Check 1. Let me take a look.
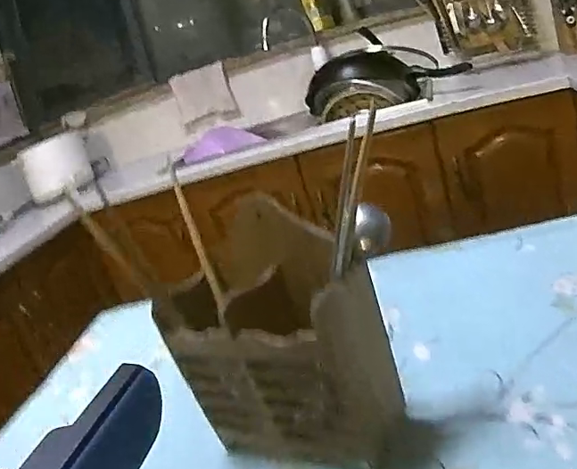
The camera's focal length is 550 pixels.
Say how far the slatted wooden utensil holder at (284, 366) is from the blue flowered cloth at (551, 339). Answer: approximately 0.7 feet
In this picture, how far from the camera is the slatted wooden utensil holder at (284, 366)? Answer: approximately 1.1 feet
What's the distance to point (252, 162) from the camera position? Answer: approximately 4.5 feet
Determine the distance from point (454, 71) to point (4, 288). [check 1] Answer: approximately 4.1 feet
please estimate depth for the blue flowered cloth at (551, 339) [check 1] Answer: approximately 1.3 feet
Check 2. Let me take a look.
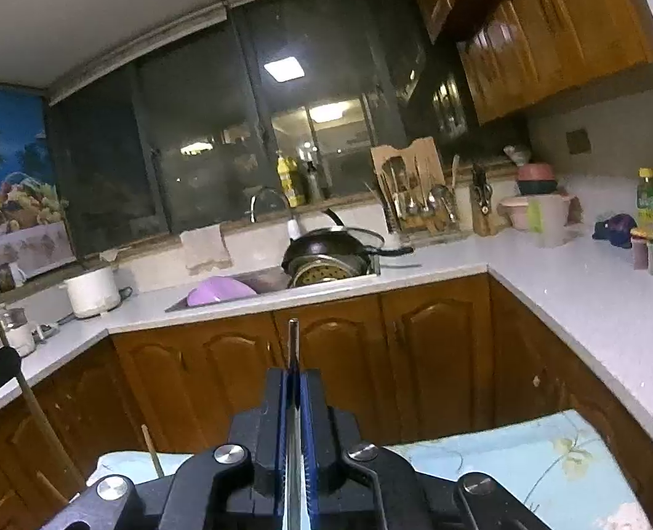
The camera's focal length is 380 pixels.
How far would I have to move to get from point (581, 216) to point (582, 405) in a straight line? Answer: approximately 3.5 feet
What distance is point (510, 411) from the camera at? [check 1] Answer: approximately 1.1 feet
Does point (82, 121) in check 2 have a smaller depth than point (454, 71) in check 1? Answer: nope
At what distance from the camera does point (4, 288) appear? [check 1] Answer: approximately 4.1 feet
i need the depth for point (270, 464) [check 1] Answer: approximately 1.3 feet
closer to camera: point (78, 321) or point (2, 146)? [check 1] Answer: point (78, 321)
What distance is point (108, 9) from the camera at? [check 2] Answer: approximately 4.2 feet
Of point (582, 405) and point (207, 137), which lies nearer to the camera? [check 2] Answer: point (582, 405)
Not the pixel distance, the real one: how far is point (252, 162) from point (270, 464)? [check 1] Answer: approximately 3.5 feet
